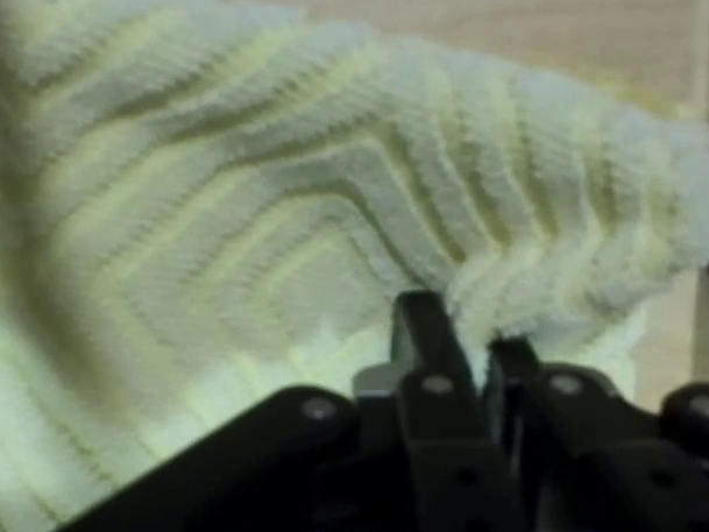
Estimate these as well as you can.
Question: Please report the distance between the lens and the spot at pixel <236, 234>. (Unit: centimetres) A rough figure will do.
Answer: 17 centimetres

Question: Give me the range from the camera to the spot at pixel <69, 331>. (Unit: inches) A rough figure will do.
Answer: 7 inches

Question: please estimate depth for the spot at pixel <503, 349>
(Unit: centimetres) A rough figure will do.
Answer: 15 centimetres

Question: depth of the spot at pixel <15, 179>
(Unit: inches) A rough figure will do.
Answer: 6 inches

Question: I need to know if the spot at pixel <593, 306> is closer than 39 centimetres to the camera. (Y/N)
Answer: Y

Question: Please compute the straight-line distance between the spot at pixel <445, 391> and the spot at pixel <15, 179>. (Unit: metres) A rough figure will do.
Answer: 0.09 metres

